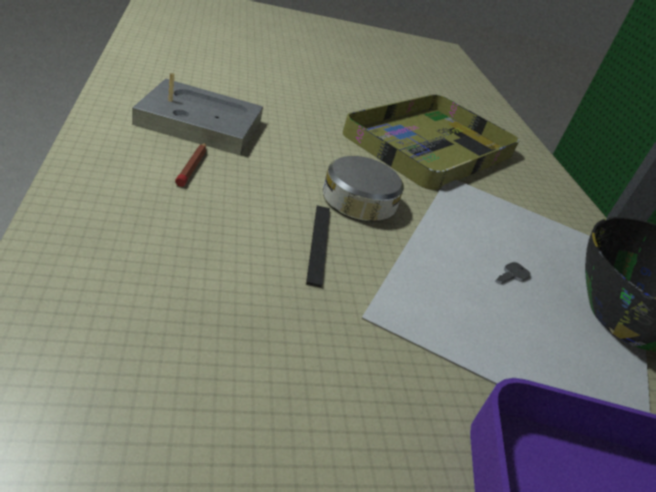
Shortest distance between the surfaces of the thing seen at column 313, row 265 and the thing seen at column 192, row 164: 5 inches
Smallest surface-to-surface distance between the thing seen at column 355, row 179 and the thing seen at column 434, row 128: 2 inches
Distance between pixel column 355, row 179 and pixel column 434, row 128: 12 inches
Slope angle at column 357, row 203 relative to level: 90 deg
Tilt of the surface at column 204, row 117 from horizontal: 0 deg
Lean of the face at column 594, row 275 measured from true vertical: 22 deg
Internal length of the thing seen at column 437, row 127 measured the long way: 9 inches
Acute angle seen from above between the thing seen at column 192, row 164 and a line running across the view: 83 deg
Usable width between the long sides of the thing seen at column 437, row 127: 6 inches
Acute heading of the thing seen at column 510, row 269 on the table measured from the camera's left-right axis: 38 deg
